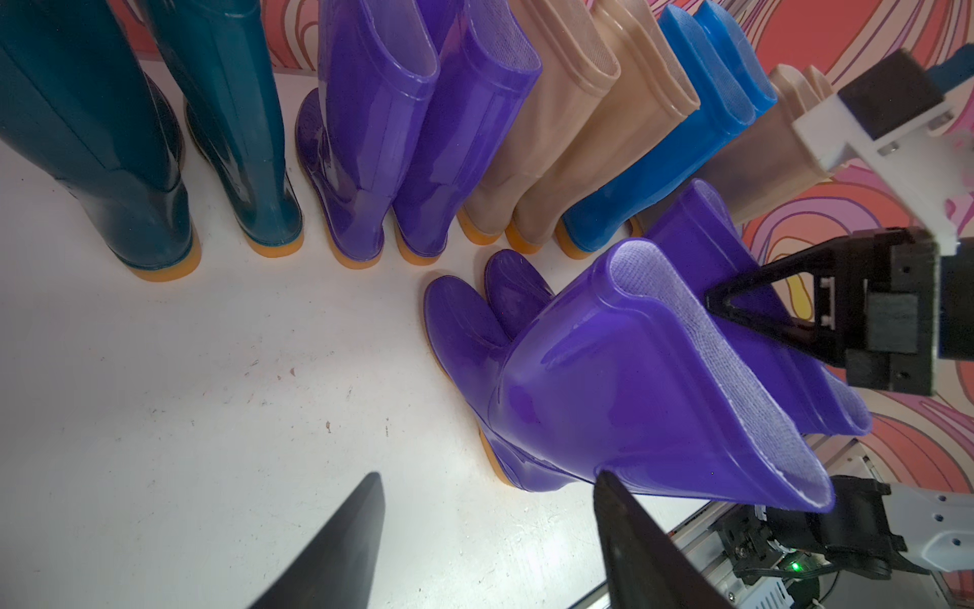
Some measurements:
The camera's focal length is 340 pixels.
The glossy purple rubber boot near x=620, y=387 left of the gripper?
No.
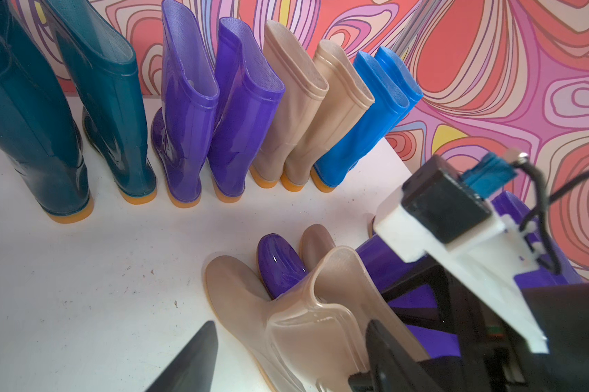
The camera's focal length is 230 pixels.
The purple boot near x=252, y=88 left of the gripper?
Yes.
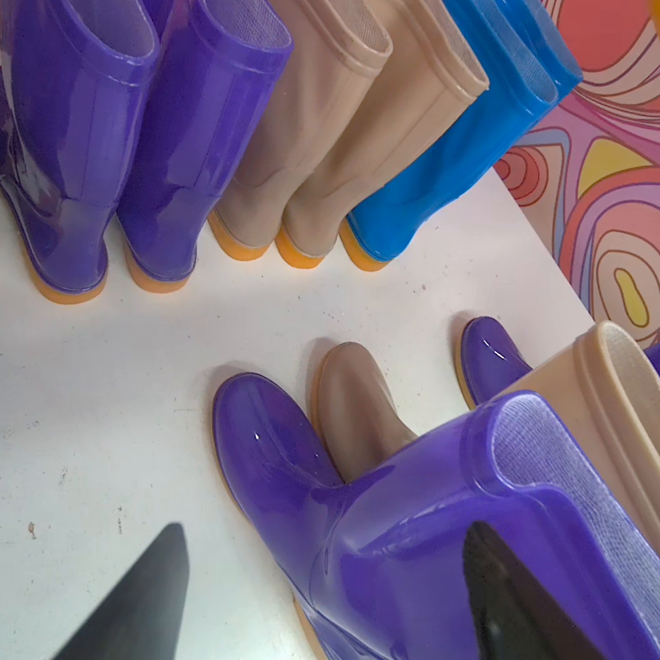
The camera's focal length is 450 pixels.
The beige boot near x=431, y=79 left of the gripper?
No.
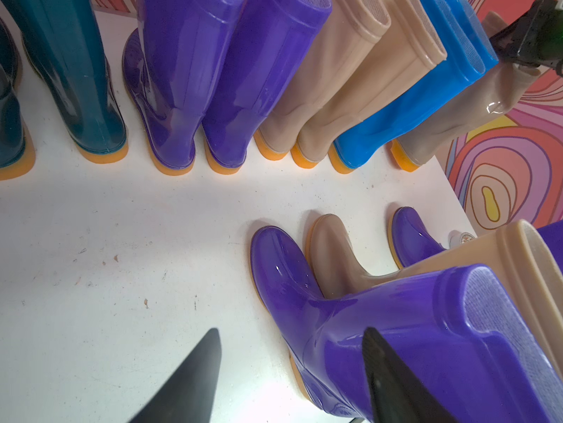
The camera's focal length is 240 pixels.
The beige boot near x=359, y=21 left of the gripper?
No.
